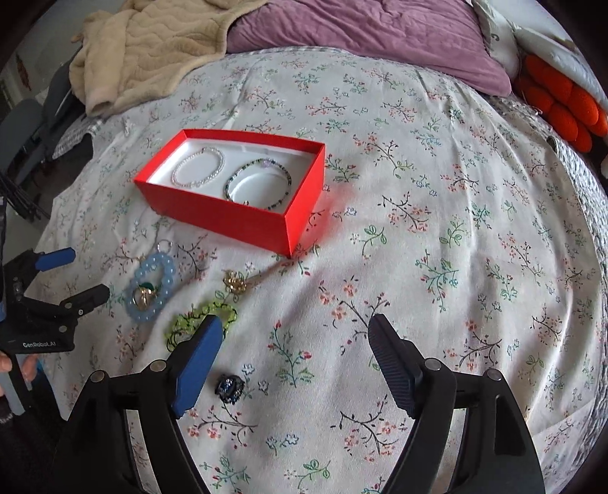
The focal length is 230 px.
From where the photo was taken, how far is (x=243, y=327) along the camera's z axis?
0.184m

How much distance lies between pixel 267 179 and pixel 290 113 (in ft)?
0.594

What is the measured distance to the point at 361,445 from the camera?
129 millimetres

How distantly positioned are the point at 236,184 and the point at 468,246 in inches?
9.59

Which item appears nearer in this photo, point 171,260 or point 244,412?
point 244,412

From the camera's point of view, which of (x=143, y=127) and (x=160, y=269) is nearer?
(x=160, y=269)

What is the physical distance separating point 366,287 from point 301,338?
6.7cm

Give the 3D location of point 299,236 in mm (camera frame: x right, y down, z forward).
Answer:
(1, -19, 213)

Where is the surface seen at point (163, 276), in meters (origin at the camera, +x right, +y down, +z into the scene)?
(-0.133, 0.019, 0.205)

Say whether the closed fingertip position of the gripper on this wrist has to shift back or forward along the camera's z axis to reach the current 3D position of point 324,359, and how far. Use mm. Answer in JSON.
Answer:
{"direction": "forward", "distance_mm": 37}

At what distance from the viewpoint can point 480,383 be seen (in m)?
0.057

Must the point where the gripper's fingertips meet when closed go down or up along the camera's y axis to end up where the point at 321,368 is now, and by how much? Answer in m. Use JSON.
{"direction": "down", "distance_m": 0.048}

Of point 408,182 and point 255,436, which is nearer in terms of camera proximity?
point 255,436

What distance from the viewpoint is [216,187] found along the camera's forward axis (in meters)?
0.211

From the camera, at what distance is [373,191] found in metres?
0.232

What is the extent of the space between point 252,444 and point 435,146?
1.303 feet

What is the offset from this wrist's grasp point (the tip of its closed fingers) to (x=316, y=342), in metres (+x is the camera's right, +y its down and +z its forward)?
(0.014, 0.029, 0.043)

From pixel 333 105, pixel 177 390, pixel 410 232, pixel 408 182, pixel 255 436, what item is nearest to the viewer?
pixel 177 390

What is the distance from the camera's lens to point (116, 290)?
0.658 ft

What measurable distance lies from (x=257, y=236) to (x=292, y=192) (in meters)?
0.048

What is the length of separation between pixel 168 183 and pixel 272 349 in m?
0.199

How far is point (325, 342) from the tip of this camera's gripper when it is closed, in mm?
55

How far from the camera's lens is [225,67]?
367 millimetres

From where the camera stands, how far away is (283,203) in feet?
0.638

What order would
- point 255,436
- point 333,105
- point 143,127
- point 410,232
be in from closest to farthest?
point 255,436, point 410,232, point 333,105, point 143,127

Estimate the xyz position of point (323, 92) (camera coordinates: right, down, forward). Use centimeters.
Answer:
(4.4, -27.2, 31.6)

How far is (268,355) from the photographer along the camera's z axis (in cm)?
17.3
